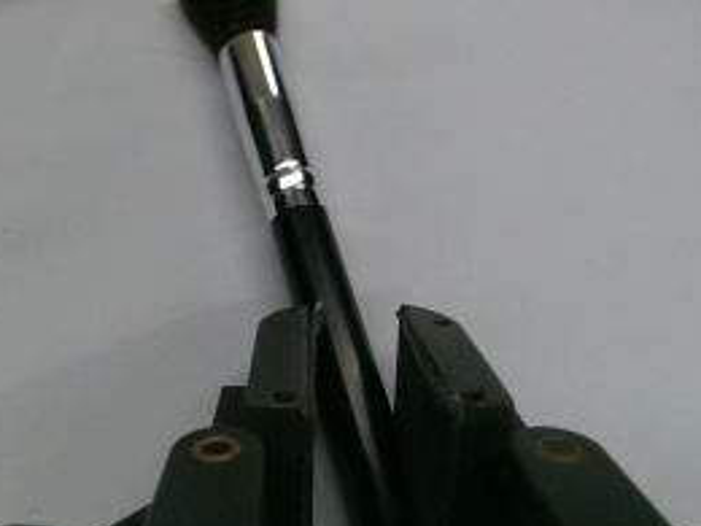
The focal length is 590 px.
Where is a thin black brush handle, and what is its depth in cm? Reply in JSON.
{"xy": [359, 424], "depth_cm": 8.9}
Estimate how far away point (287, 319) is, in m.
0.091
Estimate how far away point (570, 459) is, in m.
0.067
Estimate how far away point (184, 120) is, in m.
0.131
